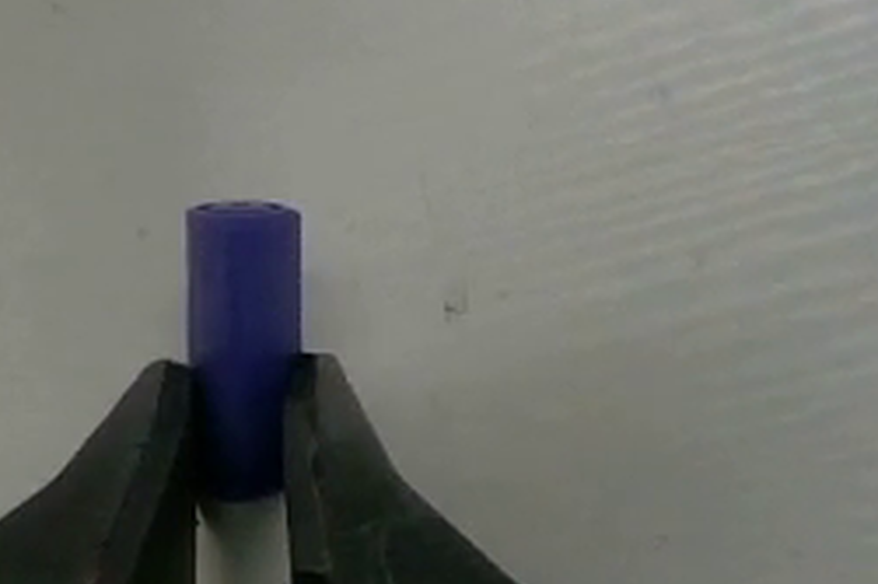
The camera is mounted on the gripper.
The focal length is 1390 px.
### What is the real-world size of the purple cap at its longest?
3.2 cm, roughly.

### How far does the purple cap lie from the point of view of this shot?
Its depth is about 15.0 cm.

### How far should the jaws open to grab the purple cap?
My estimate is 1.2 cm.

